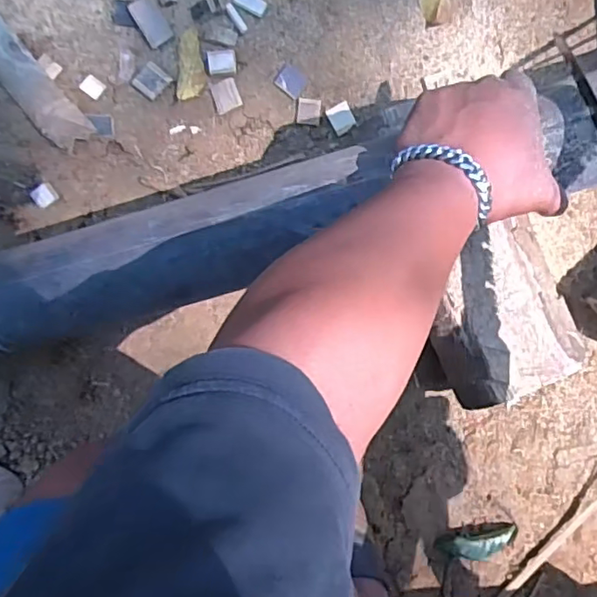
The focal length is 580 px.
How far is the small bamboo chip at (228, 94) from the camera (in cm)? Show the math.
Edge pixels: (220, 80), (231, 112)
Physical span: about 3.6 cm
Span in pixels = sqrt((231 - 220)^2 + (112 - 80)^2) = 34 px
Distance from the camera = focal length * physical span / span in pixels = 580 * 3.6 / 34 = 61.4 cm
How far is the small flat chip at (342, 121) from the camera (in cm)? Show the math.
Edge pixels: (334, 105), (348, 133)
Physical span: about 3.3 cm
Span in pixels = sqrt((348 - 334)^2 + (133 - 105)^2) = 31 px
Distance from the camera = focal length * physical span / span in pixels = 580 * 3.3 / 31 = 61.7 cm
